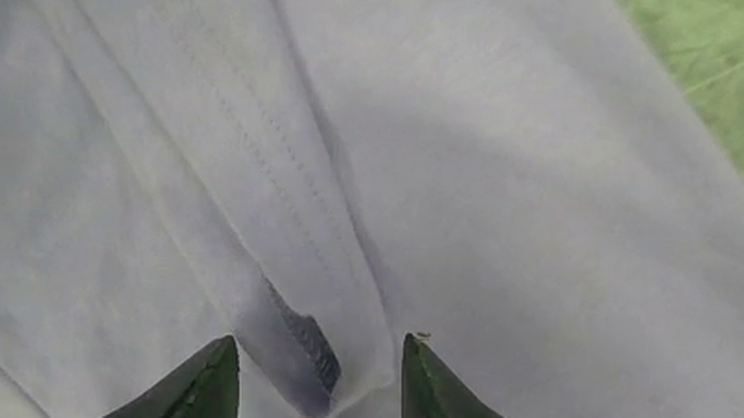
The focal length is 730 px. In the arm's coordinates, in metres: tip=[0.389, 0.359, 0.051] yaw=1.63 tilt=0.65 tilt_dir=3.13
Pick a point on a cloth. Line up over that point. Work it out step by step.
Cloth: pixel (104, 100)
Where the gripper would land: (315, 318)
Error right in the picture ≈ -0.047 m
Error up in the picture ≈ 0.052 m
Picture right, in the arm's axes = (cos(yaw), sin(yaw)) = (cos(1.63), sin(1.63)) = (-0.059, 0.998)
Picture up, in the arm's axes = (-sin(yaw), cos(yaw)) = (-0.998, -0.059)
Move = error right × picture right + error up × picture up = -0.047 × (-0.059, 0.998) + 0.052 × (-0.998, -0.059) = (-0.049, -0.050) m
Goal = tip + move = (0.389, 0.359) + (-0.049, -0.050) = (0.340, 0.309) m
Length of the move = √((-0.049)² + (-0.050)²) = 0.070 m
Lined up already (within 0.02 m)? 0.070 ≥ 0.02, so no
